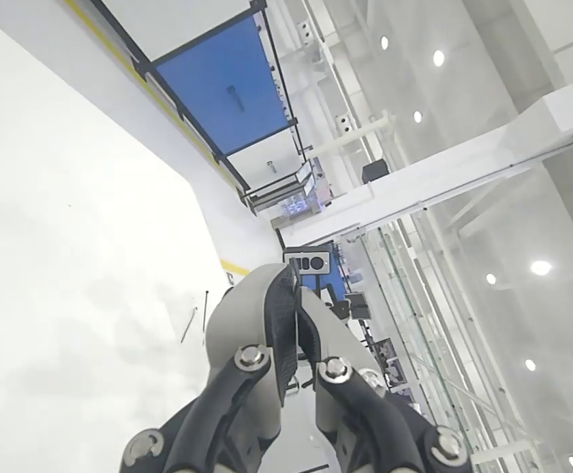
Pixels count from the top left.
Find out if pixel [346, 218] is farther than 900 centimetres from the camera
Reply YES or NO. NO
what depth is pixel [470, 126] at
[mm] I'd estimate 3922 millimetres.
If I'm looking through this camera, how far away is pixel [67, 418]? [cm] Somewhere near 25.1 centimetres.
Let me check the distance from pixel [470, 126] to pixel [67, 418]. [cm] Around 463.4 centimetres.
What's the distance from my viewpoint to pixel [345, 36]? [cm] Depth: 565.4 centimetres.
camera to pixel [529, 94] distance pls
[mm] Looks like 3255 millimetres.
